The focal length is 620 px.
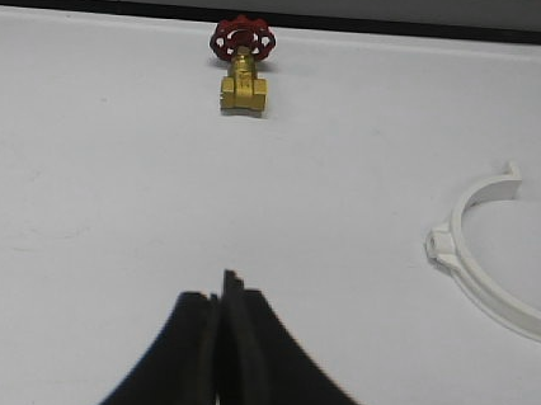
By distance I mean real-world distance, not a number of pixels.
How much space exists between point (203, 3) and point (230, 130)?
6.05 inches

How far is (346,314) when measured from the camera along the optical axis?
37.6 cm

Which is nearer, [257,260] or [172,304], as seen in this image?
[172,304]

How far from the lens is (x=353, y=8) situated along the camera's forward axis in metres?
0.564

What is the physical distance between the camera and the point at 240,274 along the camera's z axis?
38.4 cm

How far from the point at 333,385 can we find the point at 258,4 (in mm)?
512

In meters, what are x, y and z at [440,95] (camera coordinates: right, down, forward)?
(0.140, -0.089, 0.530)

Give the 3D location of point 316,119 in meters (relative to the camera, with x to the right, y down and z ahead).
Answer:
(0.036, -0.064, 0.488)

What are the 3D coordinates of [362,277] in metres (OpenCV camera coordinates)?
(0.057, 0.047, 0.396)

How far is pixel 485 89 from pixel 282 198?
0.745 feet

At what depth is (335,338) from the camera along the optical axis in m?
0.364

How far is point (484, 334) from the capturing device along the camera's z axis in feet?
1.254

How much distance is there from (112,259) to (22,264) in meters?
0.053

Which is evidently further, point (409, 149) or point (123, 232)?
point (409, 149)

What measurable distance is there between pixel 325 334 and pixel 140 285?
11.2 centimetres

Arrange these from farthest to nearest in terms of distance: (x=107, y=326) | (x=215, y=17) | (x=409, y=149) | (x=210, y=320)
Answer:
(x=215, y=17) → (x=409, y=149) → (x=107, y=326) → (x=210, y=320)

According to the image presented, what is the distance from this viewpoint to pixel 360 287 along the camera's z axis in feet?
1.281

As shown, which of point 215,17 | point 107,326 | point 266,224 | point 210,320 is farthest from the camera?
point 215,17

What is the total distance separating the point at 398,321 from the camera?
0.379 meters

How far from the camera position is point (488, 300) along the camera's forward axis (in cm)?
38.8

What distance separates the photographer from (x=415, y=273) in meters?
0.405

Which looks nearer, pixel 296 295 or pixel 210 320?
pixel 210 320

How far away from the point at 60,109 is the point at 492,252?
1.046ft
